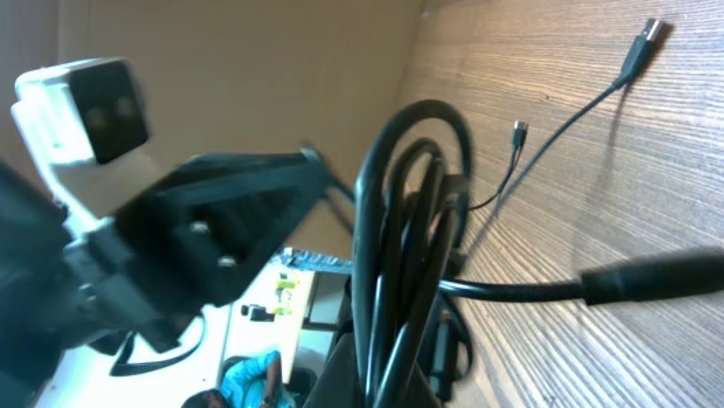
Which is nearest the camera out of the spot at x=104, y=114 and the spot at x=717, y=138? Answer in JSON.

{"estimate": "spot at x=104, y=114"}

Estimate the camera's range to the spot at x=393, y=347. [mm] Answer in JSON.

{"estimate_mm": 79}

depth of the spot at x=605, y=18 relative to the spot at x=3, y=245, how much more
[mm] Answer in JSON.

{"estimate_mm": 107}

